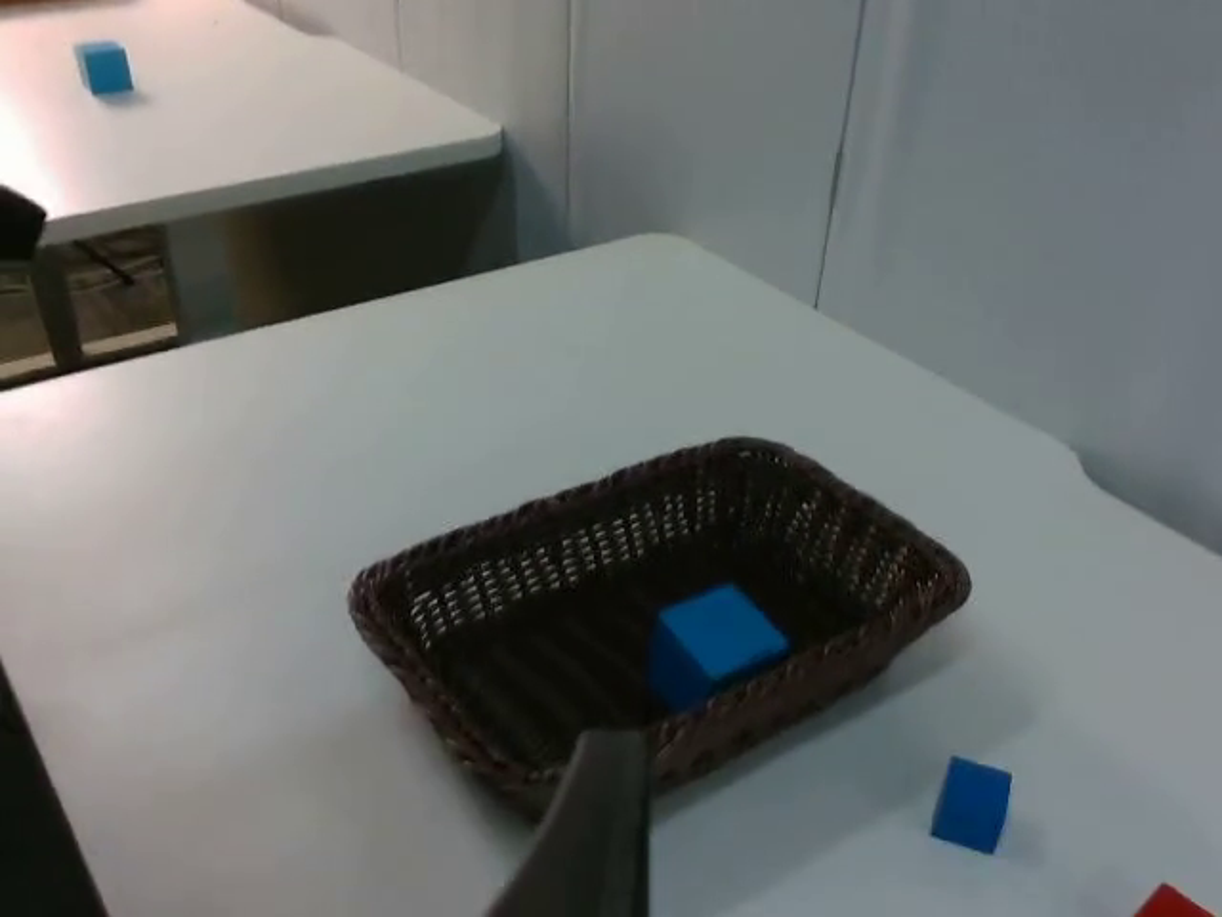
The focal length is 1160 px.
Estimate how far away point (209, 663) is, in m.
0.634
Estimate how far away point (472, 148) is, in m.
1.341
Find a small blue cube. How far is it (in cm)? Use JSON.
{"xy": [105, 69], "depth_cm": 139.8}
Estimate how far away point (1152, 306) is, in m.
0.771
